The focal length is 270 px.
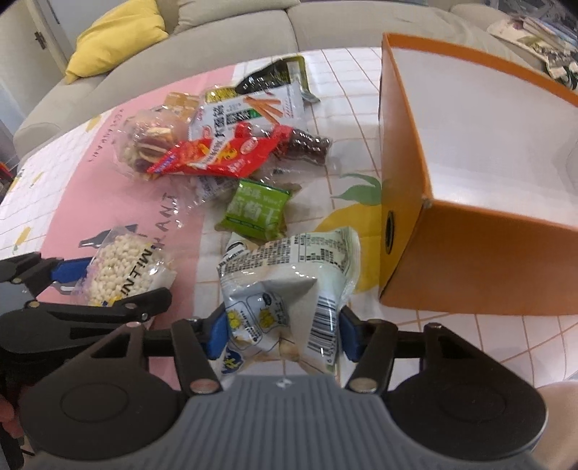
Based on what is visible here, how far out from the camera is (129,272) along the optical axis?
0.572 feet

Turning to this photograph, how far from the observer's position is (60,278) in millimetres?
159

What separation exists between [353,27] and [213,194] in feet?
1.885

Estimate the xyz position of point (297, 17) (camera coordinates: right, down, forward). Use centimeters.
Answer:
(3.5, -66.2, 58.7)

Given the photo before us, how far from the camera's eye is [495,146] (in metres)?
0.237

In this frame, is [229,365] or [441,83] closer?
[229,365]

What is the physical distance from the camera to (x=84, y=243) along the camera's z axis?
266 millimetres

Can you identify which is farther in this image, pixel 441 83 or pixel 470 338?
pixel 441 83

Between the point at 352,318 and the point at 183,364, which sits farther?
the point at 352,318

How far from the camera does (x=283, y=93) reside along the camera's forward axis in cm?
26.9

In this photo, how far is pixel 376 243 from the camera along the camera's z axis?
20.8 centimetres

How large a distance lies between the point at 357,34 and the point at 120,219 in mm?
594

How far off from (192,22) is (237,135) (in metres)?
0.806

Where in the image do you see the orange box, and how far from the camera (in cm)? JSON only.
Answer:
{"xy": [470, 181], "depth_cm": 22.3}

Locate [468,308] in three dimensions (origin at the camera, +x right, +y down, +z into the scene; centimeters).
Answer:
(13.1, 4.6, 15.7)

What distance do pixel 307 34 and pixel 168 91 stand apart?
35.3 cm

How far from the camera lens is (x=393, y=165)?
0.522ft

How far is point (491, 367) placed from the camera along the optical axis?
0.053 meters
